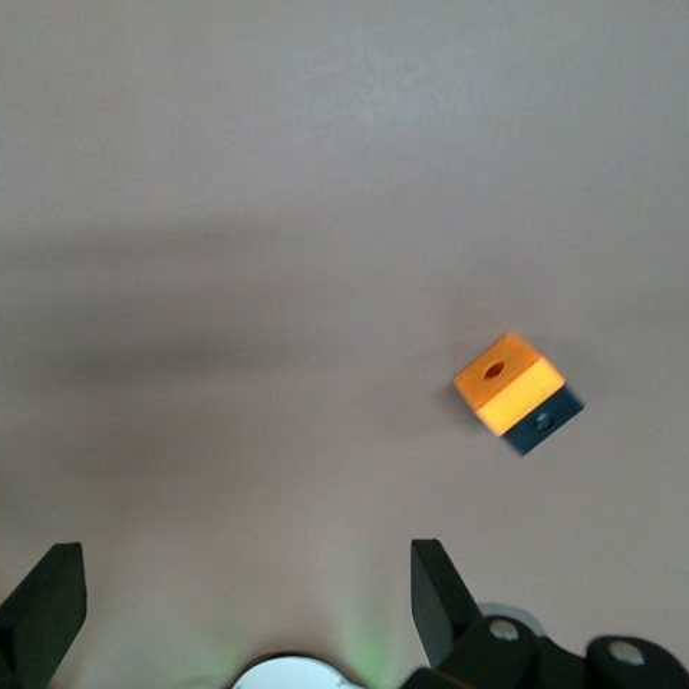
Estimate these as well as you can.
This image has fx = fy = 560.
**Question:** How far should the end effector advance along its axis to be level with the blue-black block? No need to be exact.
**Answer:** 0.31 metres

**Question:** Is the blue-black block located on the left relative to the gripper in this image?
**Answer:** no

